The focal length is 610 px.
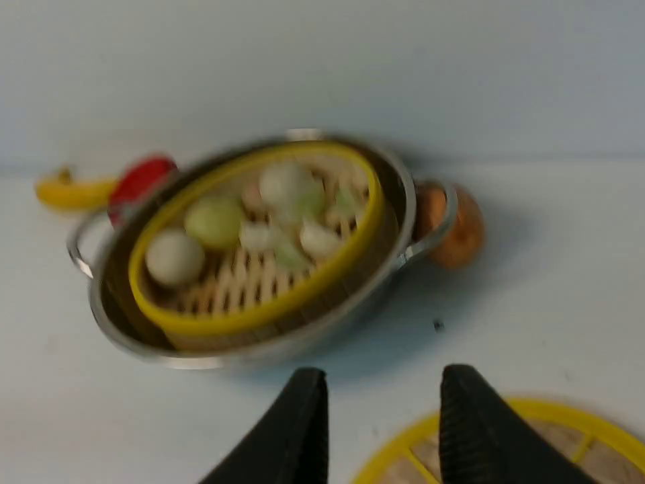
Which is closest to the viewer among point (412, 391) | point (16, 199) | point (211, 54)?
point (412, 391)

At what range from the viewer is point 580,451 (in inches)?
13.75

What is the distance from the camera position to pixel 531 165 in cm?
54.7

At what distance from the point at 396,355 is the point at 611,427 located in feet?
0.499

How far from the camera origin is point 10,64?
27.99 inches

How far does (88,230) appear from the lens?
0.659 metres

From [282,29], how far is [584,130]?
11.01 inches

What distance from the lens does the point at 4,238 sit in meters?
0.694

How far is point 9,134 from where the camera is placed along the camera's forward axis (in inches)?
32.27

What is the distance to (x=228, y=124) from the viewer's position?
673mm

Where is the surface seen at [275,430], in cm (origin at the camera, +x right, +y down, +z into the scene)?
(-0.7, 2.8, 9.0)

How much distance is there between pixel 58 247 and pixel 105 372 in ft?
0.651

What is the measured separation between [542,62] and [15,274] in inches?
21.29

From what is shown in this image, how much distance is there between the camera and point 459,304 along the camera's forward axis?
18.26 inches

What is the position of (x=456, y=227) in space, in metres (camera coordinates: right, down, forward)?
(0.101, -0.011, 0.453)

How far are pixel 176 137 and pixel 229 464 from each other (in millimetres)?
672

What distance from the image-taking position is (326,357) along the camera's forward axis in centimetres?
46.5

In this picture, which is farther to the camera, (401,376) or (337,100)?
(337,100)

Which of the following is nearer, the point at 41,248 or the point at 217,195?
the point at 217,195

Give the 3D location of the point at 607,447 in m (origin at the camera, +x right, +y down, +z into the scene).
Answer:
(0.168, 0.121, 0.349)

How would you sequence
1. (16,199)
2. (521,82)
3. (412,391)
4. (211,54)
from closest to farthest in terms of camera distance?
1. (412,391)
2. (521,82)
3. (211,54)
4. (16,199)

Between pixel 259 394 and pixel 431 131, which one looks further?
pixel 431 131

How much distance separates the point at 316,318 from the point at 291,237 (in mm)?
90
